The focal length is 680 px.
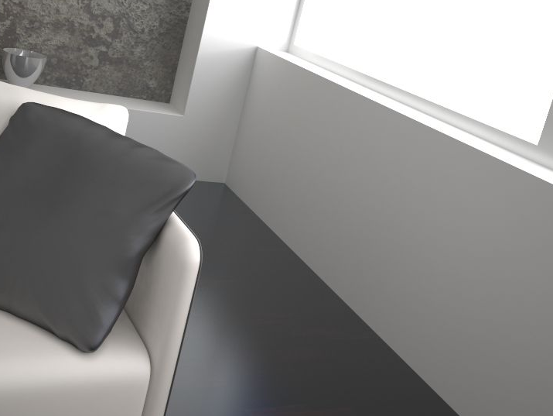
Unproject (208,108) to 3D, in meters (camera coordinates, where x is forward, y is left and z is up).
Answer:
(4.00, 0.40, 0.58)

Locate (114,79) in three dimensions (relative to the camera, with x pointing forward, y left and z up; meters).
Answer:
(3.98, 0.96, 0.75)

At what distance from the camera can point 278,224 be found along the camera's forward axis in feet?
11.8

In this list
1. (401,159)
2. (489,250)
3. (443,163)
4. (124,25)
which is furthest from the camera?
(124,25)

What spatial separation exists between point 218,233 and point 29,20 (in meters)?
1.56

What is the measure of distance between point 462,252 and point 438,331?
31 centimetres

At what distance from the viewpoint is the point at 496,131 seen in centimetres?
258

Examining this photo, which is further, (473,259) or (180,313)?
(473,259)

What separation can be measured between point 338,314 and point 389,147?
73cm

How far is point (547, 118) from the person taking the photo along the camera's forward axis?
2.37 m

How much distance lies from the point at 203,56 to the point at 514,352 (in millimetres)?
2416

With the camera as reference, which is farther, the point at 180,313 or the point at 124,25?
the point at 124,25

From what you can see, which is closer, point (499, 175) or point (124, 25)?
point (499, 175)

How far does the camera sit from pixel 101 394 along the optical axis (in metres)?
1.56

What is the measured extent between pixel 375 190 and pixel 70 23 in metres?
2.02

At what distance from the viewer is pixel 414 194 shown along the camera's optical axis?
8.78ft

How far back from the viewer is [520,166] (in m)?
2.27

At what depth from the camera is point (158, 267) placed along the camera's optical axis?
163 cm

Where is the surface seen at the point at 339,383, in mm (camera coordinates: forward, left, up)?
(2433, -217, -595)

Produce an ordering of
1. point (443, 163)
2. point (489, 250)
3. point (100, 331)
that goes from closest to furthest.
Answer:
point (100, 331) → point (489, 250) → point (443, 163)

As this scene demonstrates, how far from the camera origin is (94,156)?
65.8 inches

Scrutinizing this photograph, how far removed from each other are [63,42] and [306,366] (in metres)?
2.35

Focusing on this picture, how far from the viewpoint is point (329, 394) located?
235 cm
